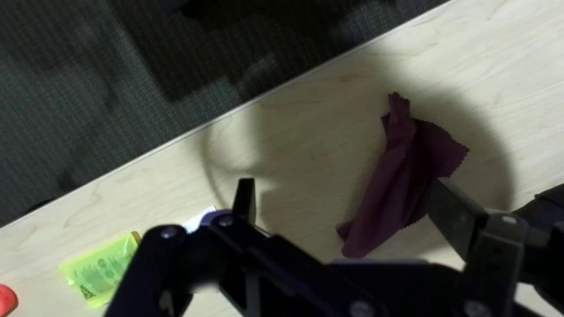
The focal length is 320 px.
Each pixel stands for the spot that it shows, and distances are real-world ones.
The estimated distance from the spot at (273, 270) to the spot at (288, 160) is 9 inches.
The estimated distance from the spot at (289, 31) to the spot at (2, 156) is 43 inches.
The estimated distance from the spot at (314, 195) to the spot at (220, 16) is 34 inches.
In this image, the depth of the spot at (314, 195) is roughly 13 inches.
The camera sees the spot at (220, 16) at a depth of 40 inches.
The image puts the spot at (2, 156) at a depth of 45 inches.
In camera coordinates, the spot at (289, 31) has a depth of 40 inches.
